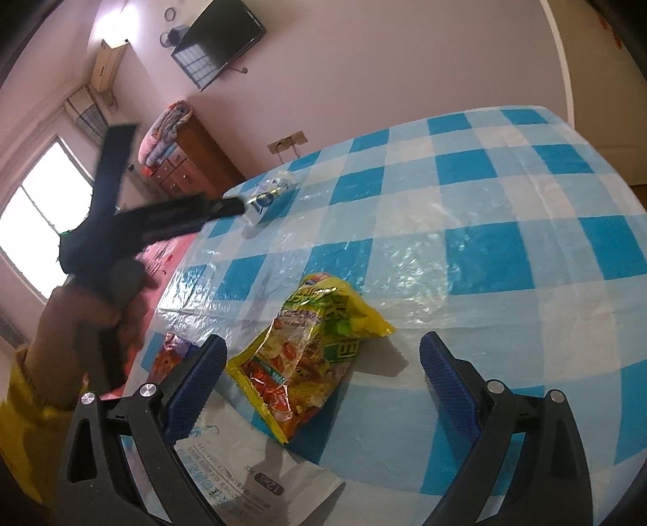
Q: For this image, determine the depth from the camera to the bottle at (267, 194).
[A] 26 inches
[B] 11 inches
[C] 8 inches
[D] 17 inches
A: [B] 11 inches
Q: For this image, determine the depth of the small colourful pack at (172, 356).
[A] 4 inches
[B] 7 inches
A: [B] 7 inches
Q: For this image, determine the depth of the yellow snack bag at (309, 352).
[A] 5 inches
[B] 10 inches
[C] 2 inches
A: [A] 5 inches
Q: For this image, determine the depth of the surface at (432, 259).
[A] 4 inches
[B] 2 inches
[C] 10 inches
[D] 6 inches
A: [D] 6 inches
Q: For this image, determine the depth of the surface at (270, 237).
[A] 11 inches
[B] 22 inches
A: [A] 11 inches
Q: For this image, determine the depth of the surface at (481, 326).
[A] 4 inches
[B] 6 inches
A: [A] 4 inches
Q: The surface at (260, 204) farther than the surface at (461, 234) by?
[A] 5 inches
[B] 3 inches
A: [A] 5 inches
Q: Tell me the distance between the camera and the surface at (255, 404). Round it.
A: 5 inches
